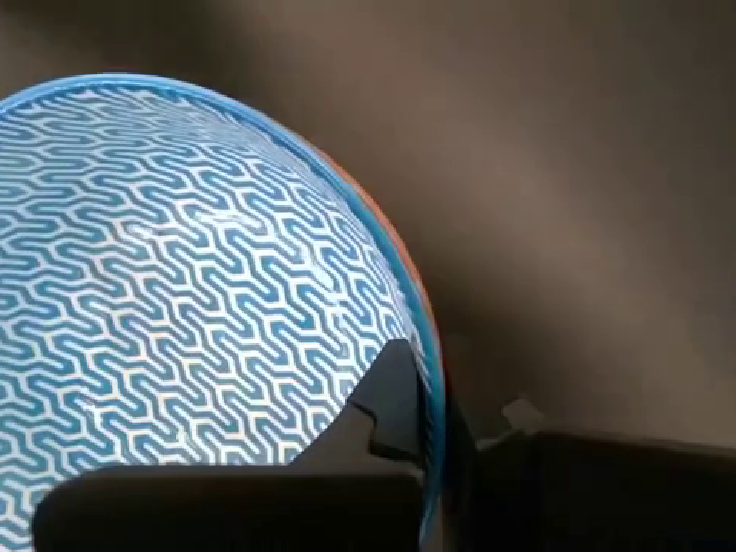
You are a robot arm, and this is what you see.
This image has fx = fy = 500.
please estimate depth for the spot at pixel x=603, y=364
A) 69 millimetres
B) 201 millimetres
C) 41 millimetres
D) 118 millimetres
B
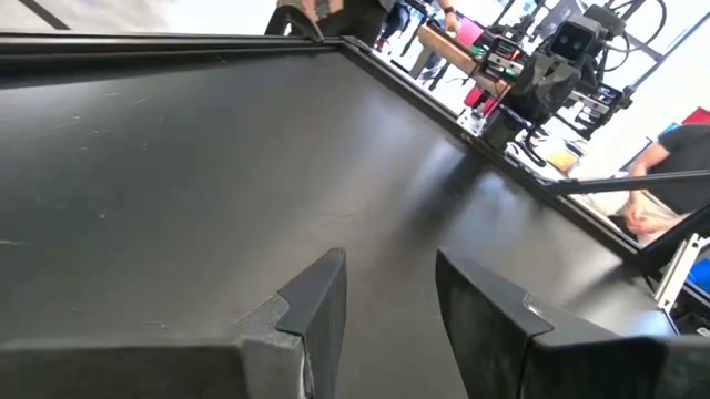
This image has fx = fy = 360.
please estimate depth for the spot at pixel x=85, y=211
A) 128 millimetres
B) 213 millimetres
B
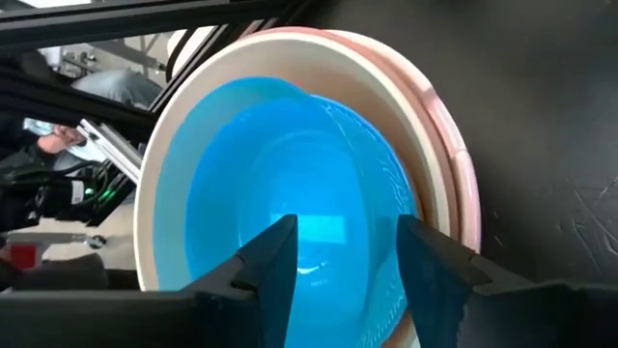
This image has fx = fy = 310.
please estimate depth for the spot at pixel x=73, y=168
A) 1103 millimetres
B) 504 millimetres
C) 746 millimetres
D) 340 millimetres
B
